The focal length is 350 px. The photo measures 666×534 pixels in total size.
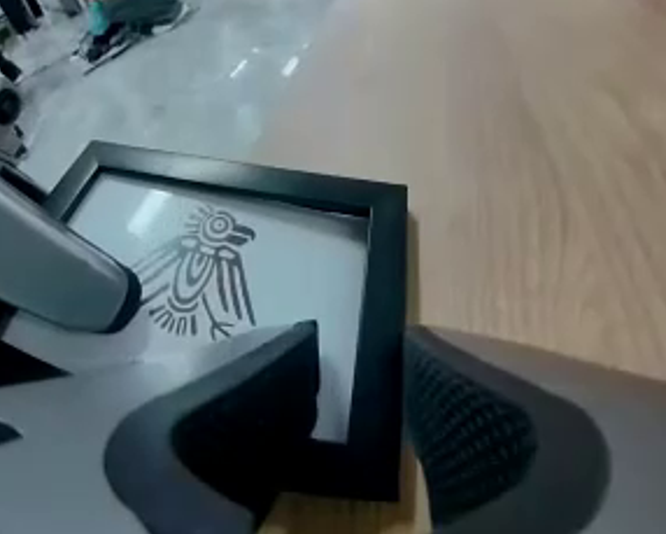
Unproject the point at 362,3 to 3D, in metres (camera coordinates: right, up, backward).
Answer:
(0.029, 0.274, -0.300)

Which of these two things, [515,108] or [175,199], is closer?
[175,199]

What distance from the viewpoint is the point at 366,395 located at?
119 mm

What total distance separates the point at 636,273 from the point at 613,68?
0.537ft

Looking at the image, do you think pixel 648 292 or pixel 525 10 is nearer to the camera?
pixel 648 292

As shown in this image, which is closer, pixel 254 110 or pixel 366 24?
pixel 366 24

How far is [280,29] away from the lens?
156.6cm

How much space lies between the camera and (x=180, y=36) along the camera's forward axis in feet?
6.038

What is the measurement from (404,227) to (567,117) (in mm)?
127

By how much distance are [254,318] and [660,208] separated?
18.1 centimetres

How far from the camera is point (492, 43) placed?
21.3 cm

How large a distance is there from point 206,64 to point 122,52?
0.994 meters

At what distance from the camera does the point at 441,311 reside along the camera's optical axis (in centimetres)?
13.3

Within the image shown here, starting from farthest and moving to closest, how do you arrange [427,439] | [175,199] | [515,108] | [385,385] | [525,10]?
[525,10], [515,108], [175,199], [385,385], [427,439]

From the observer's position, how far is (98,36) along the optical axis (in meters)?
1.882

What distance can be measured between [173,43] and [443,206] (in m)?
2.367

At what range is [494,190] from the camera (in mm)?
153

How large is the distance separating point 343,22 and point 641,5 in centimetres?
31.0

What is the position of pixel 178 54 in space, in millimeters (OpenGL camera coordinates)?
(-930, 1159, -1691)

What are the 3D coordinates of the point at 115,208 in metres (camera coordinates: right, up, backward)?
(-0.103, 0.022, -0.153)

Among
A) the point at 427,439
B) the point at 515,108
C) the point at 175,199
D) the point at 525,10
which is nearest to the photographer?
the point at 427,439

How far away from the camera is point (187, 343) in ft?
0.456

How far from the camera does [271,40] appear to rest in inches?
60.10
